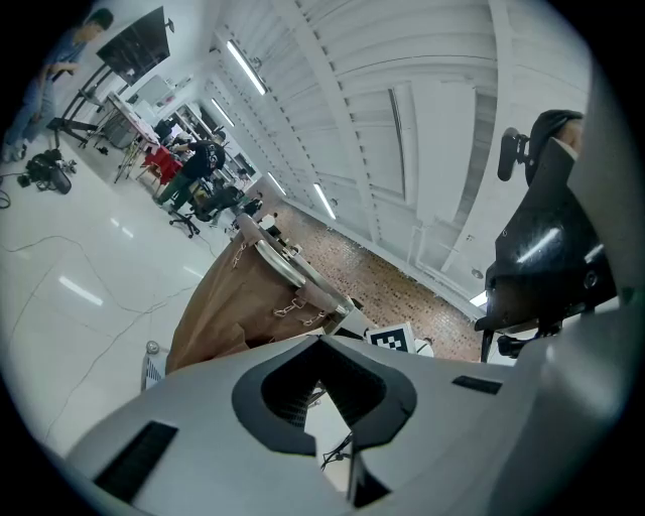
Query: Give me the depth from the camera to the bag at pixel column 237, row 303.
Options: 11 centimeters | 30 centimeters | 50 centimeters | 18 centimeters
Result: 30 centimeters
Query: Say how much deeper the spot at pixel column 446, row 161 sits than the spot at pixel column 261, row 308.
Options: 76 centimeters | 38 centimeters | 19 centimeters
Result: 76 centimeters
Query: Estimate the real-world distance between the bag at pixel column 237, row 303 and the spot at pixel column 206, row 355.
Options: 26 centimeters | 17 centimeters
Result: 17 centimeters
